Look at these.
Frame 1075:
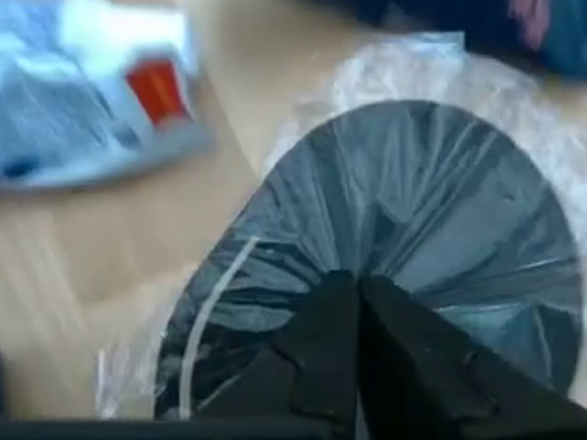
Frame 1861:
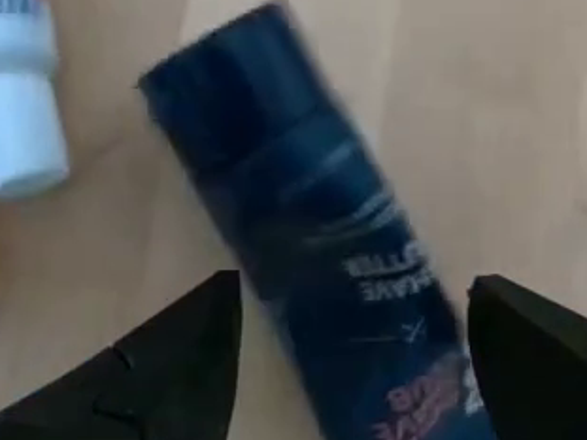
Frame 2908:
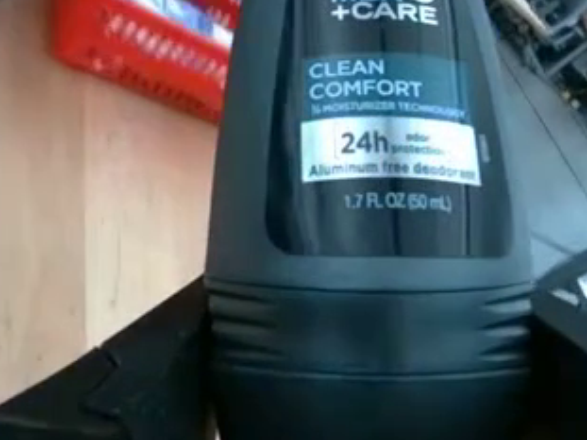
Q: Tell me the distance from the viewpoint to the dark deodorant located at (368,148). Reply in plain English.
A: Close to 8.2 cm.
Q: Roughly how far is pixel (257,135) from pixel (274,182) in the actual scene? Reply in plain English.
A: Straight line: 0.8 cm.
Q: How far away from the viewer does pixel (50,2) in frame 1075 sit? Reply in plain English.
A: Close to 13.6 cm.
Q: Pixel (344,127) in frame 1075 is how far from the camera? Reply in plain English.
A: Approximately 12.6 cm.
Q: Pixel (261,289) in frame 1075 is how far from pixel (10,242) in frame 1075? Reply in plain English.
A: 6.5 cm or so.
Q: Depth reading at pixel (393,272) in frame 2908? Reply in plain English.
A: It's roughly 7.8 cm from the lens.
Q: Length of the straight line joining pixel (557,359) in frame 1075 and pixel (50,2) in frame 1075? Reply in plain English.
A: They're about 13.4 cm apart.
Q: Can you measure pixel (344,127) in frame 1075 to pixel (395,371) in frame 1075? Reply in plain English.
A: 6.1 cm
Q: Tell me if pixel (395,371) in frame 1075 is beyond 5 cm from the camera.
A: Yep
